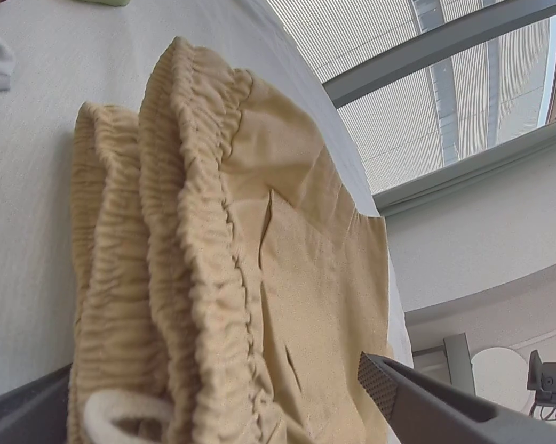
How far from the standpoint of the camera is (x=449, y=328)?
2220mm

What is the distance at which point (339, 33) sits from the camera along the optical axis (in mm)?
1163

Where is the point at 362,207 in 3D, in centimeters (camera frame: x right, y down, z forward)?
(23.3, -4.1, 76.0)

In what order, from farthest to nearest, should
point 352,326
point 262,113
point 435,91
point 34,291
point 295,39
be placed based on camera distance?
1. point 435,91
2. point 295,39
3. point 352,326
4. point 262,113
5. point 34,291

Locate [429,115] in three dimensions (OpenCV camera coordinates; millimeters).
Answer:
(949, -643, 1575)

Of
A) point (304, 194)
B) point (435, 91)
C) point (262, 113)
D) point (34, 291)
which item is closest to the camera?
point (34, 291)

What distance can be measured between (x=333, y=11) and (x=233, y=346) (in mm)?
1413

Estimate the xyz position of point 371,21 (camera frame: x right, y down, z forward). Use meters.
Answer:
(0.472, -0.930, 1.119)

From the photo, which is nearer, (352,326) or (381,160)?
(352,326)

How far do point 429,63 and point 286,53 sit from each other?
1.033m

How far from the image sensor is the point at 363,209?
76.5 cm

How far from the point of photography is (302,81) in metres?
0.631

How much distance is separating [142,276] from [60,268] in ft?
0.108

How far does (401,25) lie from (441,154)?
1.029 m

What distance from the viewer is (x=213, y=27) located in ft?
0.807

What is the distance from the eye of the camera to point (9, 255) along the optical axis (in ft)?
0.182

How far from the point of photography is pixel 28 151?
0.067 m

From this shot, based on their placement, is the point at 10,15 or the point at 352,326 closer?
the point at 10,15

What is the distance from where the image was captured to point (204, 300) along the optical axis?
5.5 cm

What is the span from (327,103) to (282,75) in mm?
639

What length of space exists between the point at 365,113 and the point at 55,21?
1.648 metres

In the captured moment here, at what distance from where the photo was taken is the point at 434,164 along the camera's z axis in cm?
195.9

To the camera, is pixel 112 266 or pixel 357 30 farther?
pixel 357 30
